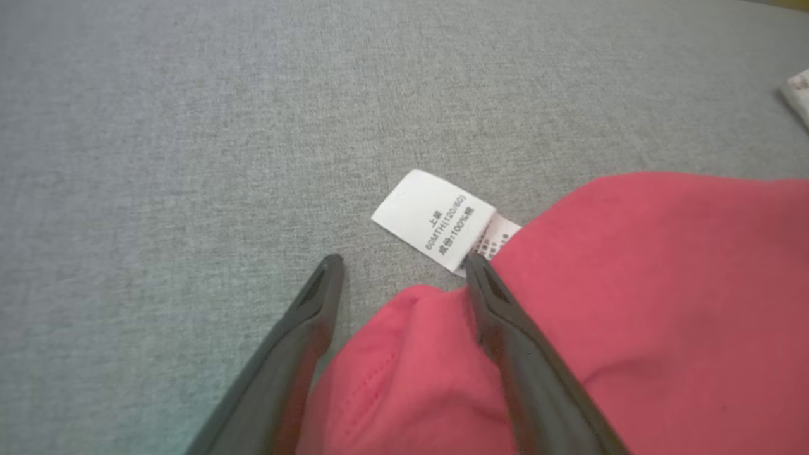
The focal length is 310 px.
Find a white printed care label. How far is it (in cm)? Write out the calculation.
Location: (433, 215)
Edge pixels: (394, 188), (494, 253)
Span in pixels = sqrt((494 - 394)^2 + (253 - 188)^2) = 119 px
Actual span ≈ 4.1 cm
Distance from the camera = focal length * actual span / span in pixels = 310 * 4.1 / 119 = 10.7 cm
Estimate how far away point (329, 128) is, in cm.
11.7
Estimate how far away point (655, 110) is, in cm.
13.9
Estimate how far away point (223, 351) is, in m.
0.085
